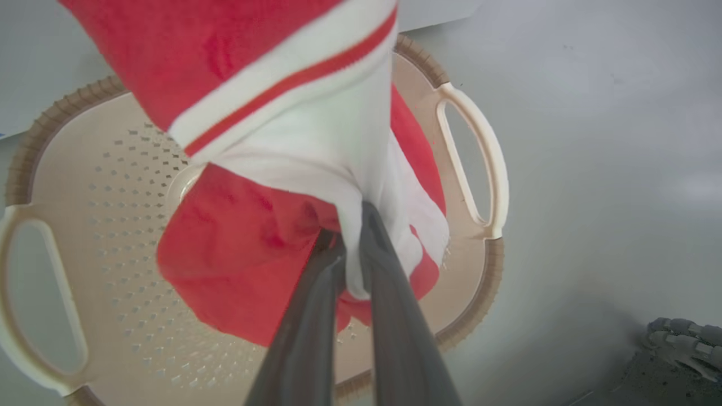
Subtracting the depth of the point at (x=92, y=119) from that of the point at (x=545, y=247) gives 0.202 m.
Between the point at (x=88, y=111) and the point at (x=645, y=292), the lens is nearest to the point at (x=88, y=111).
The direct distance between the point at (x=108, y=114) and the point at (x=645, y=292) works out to 0.673 m.
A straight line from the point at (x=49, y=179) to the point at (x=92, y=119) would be 0.046 m long.
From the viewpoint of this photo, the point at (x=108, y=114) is 0.189 m away.
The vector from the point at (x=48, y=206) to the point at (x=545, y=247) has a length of 0.508 m.
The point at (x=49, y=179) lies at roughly 0.165 m from the camera.
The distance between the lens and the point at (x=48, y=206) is 0.166 m.
